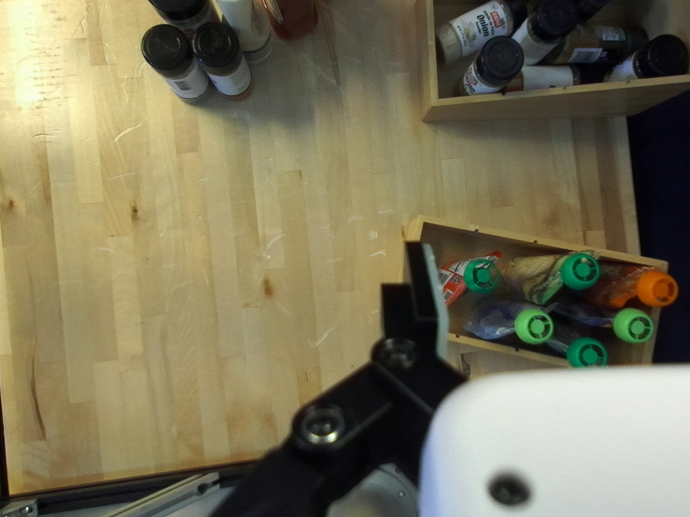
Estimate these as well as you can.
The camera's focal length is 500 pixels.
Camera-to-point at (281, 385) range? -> About 59.5 centimetres
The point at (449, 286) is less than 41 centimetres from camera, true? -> No
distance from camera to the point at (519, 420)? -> About 8.1 centimetres
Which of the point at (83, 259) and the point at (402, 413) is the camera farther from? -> The point at (83, 259)
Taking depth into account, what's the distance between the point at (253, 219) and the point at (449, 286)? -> About 24.0 centimetres
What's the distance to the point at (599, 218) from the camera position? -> About 61.1 centimetres
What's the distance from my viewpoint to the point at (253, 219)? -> About 59.5 centimetres
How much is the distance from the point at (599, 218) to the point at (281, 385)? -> About 43.8 centimetres
